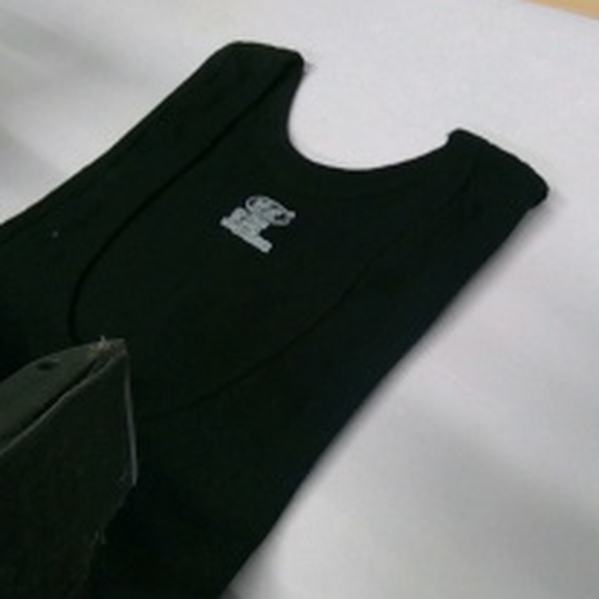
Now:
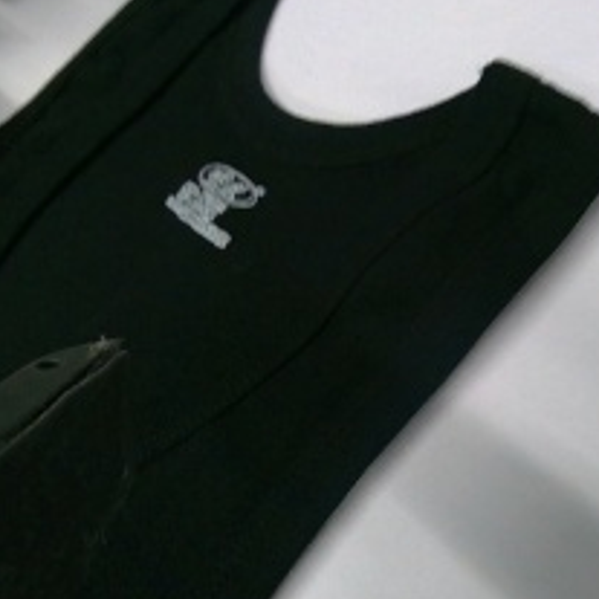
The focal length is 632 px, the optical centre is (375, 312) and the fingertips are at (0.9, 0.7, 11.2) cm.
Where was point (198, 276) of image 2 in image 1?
[248, 272]
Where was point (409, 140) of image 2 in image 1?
[398, 181]
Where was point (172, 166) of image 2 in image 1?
[225, 197]
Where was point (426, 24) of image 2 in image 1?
[409, 103]
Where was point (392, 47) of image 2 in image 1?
[384, 118]
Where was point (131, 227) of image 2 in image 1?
[195, 239]
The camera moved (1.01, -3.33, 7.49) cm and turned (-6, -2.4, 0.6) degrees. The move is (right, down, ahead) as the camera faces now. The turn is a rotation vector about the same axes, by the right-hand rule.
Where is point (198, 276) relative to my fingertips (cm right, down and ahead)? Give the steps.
Match in image 1: (248, 272)
Lens distortion: small
Corrected for the turn = (248, 272) rotated by (6, 2.4, -0.6) degrees = (273, 207)
Disparity in x = 273 - 198 = 75 px
Pixels from centre = 273 - 375 = -102 px
Depth = (focal length * move right - pixels from centre * move ahead) / disparity = (632 * 1.01 - (-102) * 7.49) / 75 = (638.32 - (-763.98)) / 75 = 1402.3 / 75 = 18.7 cm
Right of the camera = (x - centre x) * depth / focal length = (198 - 375) * 18.7 / 632 = -5.2 cm
Down from the camera = (y - centre y) * depth / focal length = (276 - 312) * 18.7 / 632 = -1.1 cm
Offset = (right, down, depth) - fingertips = (-5.2, -1.1, 18.7) - (0.9, 0.7, 11.2) = (-6.1, -1.8, 7.5) cm
Would closing now pinch that exact spot? no
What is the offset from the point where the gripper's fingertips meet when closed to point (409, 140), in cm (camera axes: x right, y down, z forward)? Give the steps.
Match in image 1: (398, 181)
Lens distortion: small
Corrected for the turn = (398, 181) rotated by (6, 2.4, -0.6) degrees = (424, 109)
Disparity in y = 109 - 140 = -31 px
Pixels from centre = 109 - 312 = -203 px
Depth = (focal length * move down - pixels from centre * move ahead) / disparity = (632 * (-3.33) - (-203) * 7.49) / (-31) = (-2104.56 - (-1520.47)) / (-31) = -584.09 / (-31) = 18.8 cm
Right of the camera = (x - centre x) * depth / focal length = (409 - 375) * 18.8 / 632 = 1.0 cm
Down from the camera = (y - centre y) * depth / focal length = (140 - 312) * 18.8 / 632 = -5.1 cm
Offset = (right, down, depth) - fingertips = (1.0, -5.1, 18.8) - (0.9, 0.7, 11.2) = (0.1, -5.8, 7.6) cm
Would closing now pinch that exact spot? no
